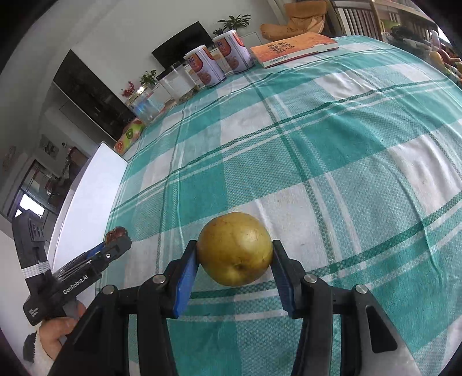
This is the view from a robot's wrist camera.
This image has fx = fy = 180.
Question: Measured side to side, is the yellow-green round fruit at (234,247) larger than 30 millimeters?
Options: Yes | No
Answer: Yes

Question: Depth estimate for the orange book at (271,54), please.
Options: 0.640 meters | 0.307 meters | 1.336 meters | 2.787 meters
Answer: 0.307 meters

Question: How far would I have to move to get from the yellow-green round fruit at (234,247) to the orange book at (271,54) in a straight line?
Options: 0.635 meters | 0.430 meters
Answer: 0.430 meters

